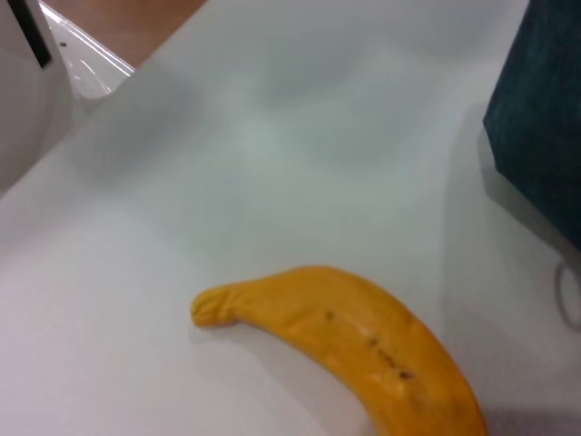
[INFO] point 173,292 → point 152,123 length (inches): 3
[INFO] point 256,14 depth value (inches): 10
[INFO] depth reading for point 379,49 (inches): 10
[INFO] point 87,351 depth from viewpoint (inches): 8
[INFO] deeper object, point 275,54 vs point 173,292: point 275,54
[INFO] camera-to-point 152,123 distance (inches): 9
[INFO] range point 379,49 to point 87,351 (inches): 7
[INFO] point 275,54 → point 285,108 length (inches): 1
